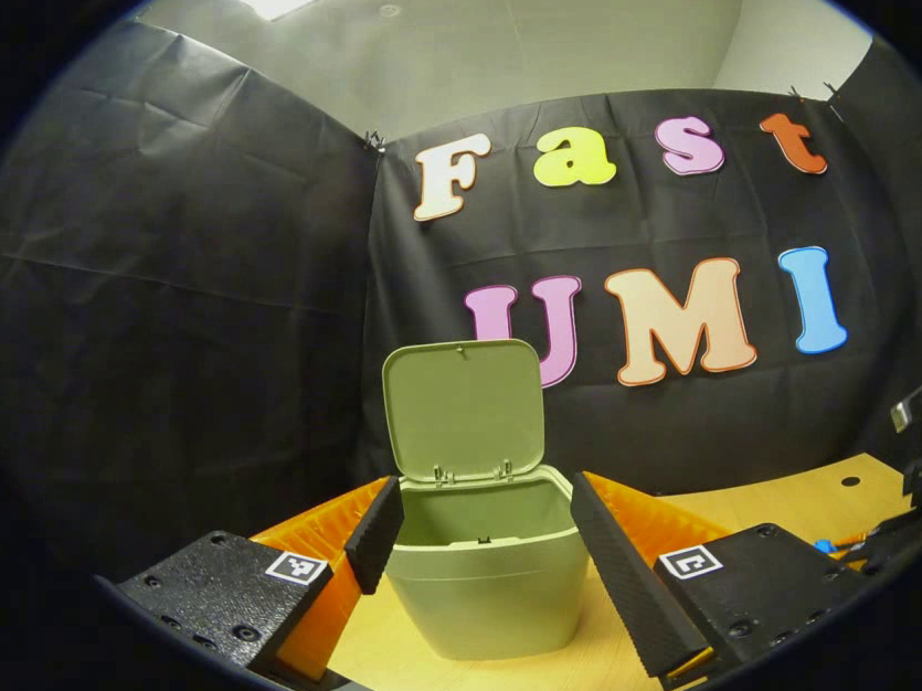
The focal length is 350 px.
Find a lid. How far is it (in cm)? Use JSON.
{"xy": [465, 414], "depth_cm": 41.5}
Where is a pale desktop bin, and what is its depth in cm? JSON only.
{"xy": [484, 572], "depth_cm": 25.2}
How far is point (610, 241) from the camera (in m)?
0.822
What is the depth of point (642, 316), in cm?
77.1
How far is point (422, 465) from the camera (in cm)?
40.7
